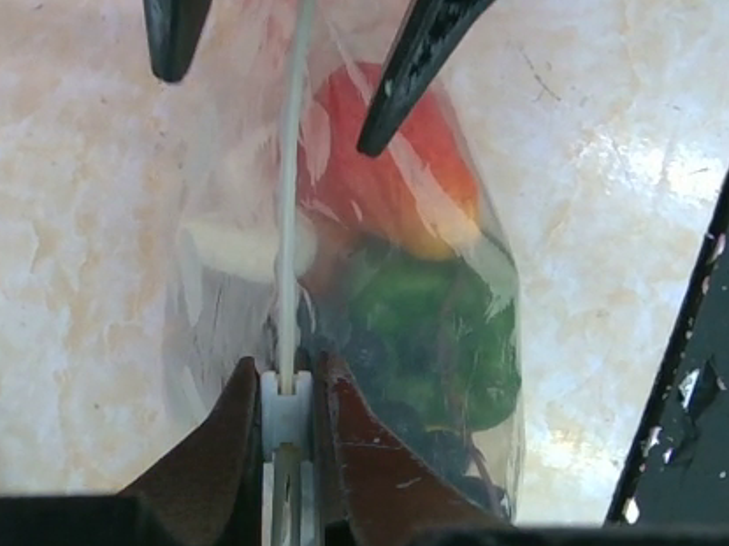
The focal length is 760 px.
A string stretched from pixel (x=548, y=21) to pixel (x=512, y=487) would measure 22.1 centimeters.
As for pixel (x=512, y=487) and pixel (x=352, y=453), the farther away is pixel (x=512, y=487).
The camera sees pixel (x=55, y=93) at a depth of 39.2 centimeters.
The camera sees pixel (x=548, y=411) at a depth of 35.8 centimeters.
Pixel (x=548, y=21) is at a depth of 37.9 centimeters.
